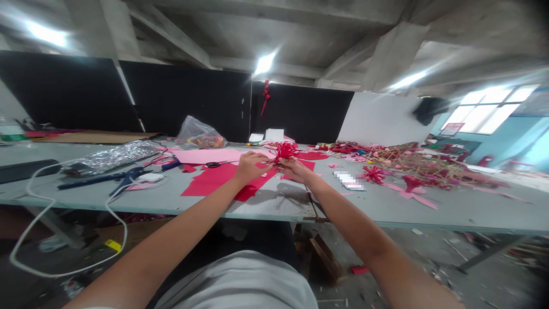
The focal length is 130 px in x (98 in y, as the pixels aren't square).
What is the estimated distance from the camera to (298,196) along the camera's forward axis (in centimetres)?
43.6

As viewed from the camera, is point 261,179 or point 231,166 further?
point 231,166

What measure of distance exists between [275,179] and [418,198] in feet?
1.767

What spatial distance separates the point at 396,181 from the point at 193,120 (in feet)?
3.791

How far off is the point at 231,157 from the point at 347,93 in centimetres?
109.1

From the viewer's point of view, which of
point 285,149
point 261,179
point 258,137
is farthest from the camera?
point 258,137

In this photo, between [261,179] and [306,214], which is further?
[261,179]

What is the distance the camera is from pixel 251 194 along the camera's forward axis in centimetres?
42.3

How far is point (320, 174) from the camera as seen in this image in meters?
0.626

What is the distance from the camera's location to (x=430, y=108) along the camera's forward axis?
106.1 centimetres

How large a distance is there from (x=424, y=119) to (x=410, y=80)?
233.9 cm

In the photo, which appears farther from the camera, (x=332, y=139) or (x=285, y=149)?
(x=332, y=139)

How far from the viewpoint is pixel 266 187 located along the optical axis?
0.467 m

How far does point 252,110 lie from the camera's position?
1170 mm

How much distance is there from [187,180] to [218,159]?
0.707 feet

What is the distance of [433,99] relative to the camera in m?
1.026

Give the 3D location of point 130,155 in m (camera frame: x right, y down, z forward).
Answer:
(-0.600, -0.001, 0.550)

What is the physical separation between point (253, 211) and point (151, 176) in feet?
1.302

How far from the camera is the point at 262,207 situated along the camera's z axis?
370 millimetres

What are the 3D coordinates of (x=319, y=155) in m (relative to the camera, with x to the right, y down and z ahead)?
(0.299, -0.006, 0.943)

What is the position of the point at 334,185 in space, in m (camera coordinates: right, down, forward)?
(0.227, 0.154, 0.531)

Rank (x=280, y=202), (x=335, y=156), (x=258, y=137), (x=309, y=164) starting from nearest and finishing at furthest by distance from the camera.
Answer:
1. (x=280, y=202)
2. (x=309, y=164)
3. (x=335, y=156)
4. (x=258, y=137)

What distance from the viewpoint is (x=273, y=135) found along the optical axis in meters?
1.116
